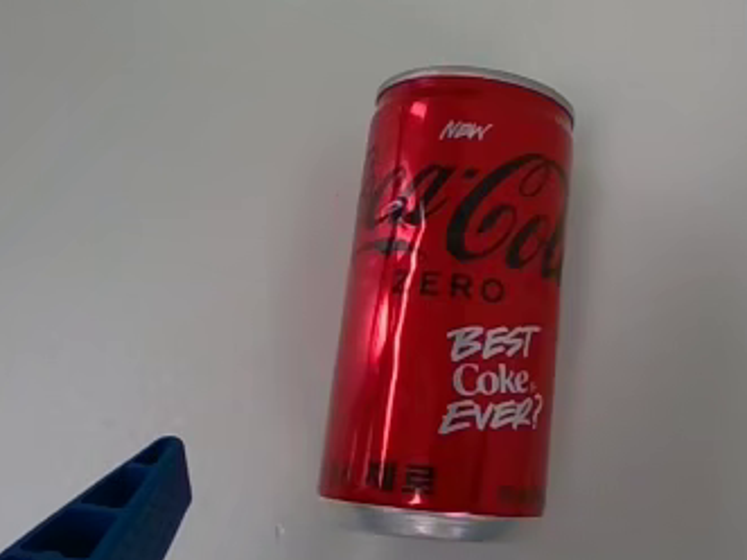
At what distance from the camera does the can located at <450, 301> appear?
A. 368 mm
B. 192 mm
B
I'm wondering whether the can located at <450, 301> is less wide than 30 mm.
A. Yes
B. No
B
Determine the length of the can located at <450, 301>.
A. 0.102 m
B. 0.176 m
A
